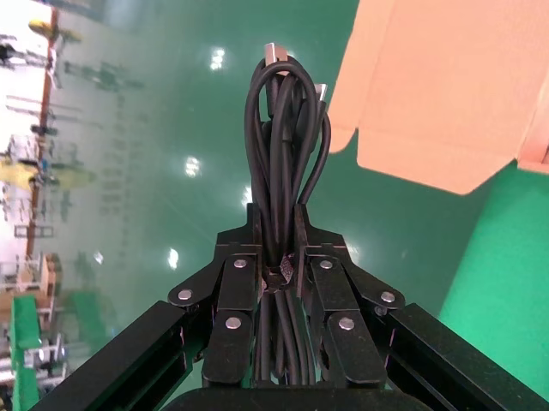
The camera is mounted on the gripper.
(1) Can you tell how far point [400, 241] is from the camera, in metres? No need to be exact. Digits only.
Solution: 0.46
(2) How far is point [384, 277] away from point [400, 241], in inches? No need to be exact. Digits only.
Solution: 2
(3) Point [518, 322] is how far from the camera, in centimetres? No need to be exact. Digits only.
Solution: 37
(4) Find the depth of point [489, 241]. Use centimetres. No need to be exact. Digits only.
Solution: 39
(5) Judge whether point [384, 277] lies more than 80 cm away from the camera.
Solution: no
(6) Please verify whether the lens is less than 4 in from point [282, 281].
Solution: no
